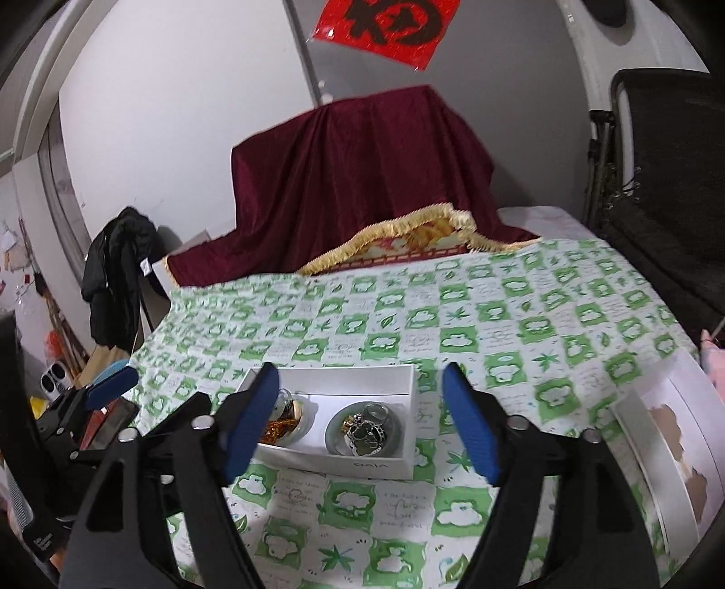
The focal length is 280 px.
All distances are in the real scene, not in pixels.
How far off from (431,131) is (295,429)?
440 mm

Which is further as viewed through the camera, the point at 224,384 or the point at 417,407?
the point at 224,384

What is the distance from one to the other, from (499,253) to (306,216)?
1.120ft

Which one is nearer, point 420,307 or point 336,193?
point 420,307

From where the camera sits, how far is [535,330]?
275 mm

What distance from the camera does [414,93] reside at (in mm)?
338

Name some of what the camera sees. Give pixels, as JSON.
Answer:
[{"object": "white tray", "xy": [666, 435]}]

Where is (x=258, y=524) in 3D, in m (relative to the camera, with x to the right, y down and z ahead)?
(-0.090, 0.202, 0.171)

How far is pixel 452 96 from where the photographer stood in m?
0.553

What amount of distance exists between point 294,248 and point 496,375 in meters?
0.417

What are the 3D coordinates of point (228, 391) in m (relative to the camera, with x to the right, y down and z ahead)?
(-0.175, 0.126, 0.326)

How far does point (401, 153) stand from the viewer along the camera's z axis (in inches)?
15.46

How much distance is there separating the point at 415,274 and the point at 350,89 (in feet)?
1.825

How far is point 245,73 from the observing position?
1.900ft

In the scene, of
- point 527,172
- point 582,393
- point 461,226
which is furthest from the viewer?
point 527,172

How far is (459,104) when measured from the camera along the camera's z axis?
0.560m

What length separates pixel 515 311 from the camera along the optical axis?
0.313 meters

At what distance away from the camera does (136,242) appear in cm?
79.4
